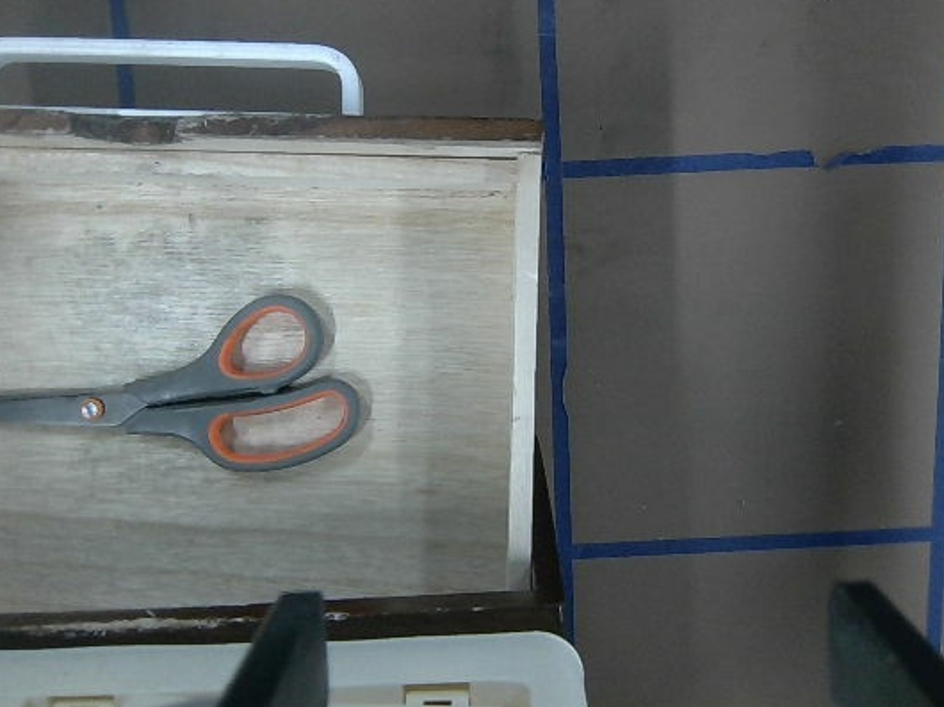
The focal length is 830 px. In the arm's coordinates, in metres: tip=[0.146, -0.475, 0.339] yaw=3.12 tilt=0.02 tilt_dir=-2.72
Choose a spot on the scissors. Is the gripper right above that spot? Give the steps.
Scissors: pixel (230, 403)
Where the gripper would land: (536, 405)
Offset right in the picture: about -0.136 m
Offset up in the picture: about -0.003 m
Picture right, in the arm's axes = (cos(yaw), sin(yaw)) = (cos(3.12), sin(3.12)) = (-1.000, 0.022)
Picture up, in the arm's axes = (-sin(yaw), cos(yaw)) = (-0.022, -1.000)
Move = offset right * picture right + offset up * picture up = -0.136 * (-1.000, 0.022) + (-0.003) * (-0.022, -1.000) = (0.136, 0.000) m
Target = tip + move = (0.146, -0.475) + (0.136, 0.000) = (0.282, -0.475) m
Length of the move = sqrt(0.136^2 + 0.000^2) = 0.136 m
Lined up (within 0.02 m)? 0.136 >= 0.02, so no
